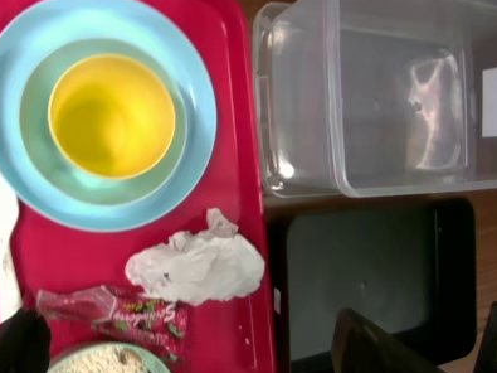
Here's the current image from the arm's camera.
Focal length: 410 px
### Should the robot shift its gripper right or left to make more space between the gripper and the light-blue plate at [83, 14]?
Right

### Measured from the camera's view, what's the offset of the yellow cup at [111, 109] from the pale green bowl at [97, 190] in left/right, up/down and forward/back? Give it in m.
Right 0.01 m, up 0.07 m, forward 0.00 m

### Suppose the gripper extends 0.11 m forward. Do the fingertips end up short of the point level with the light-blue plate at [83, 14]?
Yes

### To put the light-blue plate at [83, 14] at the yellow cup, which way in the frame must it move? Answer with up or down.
Down

